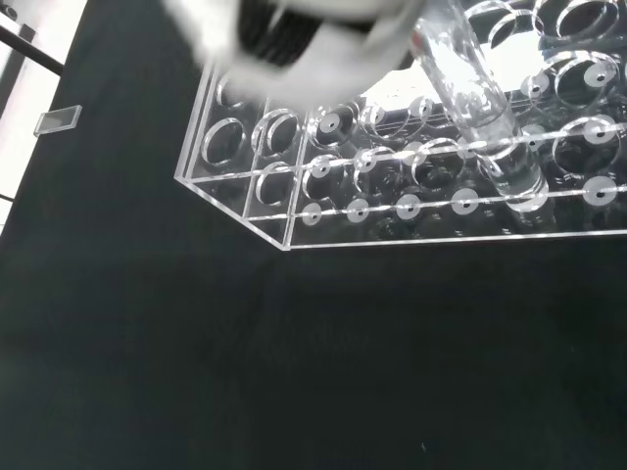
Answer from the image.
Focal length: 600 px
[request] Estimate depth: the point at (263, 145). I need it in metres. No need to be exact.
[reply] 0.24
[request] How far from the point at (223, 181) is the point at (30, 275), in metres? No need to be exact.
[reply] 0.20
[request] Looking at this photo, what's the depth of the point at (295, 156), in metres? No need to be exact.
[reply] 0.24
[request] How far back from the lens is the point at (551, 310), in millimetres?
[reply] 209
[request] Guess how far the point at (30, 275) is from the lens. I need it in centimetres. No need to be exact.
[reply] 38
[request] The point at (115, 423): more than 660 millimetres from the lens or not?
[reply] no
